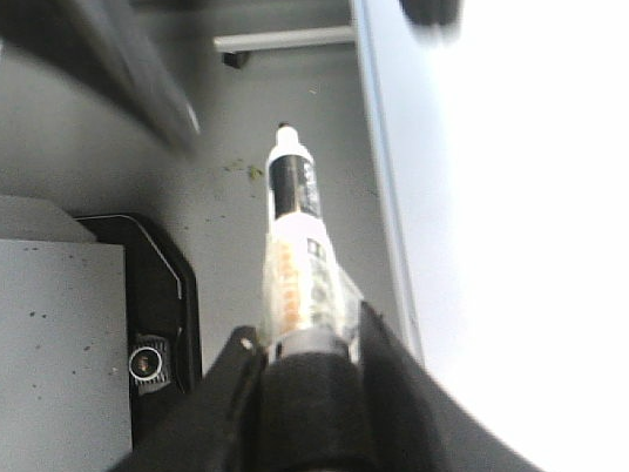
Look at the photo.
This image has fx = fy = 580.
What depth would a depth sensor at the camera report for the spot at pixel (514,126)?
37.0 cm
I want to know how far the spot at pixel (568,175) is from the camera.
34.2 cm
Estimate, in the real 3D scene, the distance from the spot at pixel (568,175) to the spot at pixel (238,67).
94.2 cm
